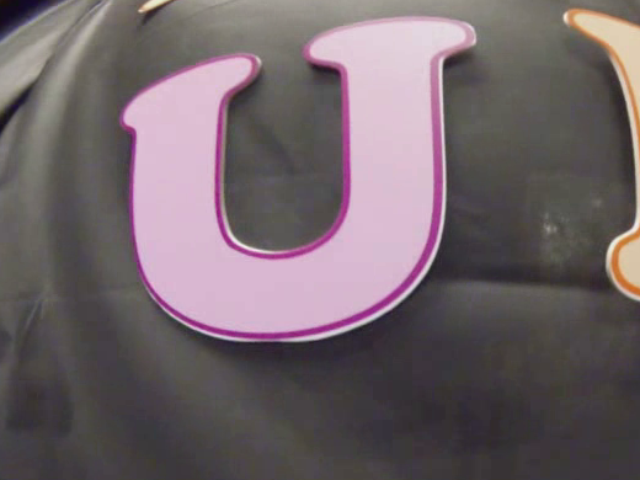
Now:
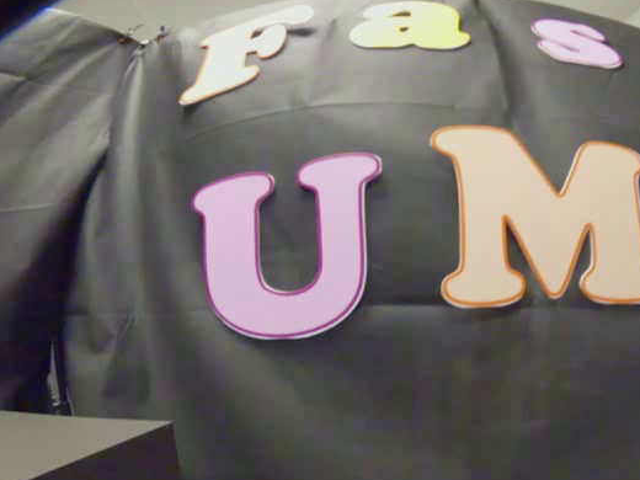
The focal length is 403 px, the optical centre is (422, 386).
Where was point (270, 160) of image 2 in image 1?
[257, 40]
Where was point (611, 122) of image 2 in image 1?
out of view
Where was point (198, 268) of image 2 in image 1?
[124, 219]
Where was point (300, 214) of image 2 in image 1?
[308, 110]
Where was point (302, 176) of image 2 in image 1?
[315, 49]
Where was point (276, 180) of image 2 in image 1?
[264, 60]
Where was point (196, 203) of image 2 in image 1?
[127, 116]
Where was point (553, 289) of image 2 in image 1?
out of view
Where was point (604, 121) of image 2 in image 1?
out of view
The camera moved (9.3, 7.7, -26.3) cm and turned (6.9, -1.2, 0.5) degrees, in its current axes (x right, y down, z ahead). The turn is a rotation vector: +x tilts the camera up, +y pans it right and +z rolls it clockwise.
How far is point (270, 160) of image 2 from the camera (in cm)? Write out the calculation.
Same point in image 1: (257, 40)
Lens distortion: too large to triangulate
Estimated depth ≈ 48.8 cm
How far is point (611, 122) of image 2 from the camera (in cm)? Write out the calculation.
Same point in image 1: out of view, so can't triangulate
Estimated depth ≈ 46.2 cm
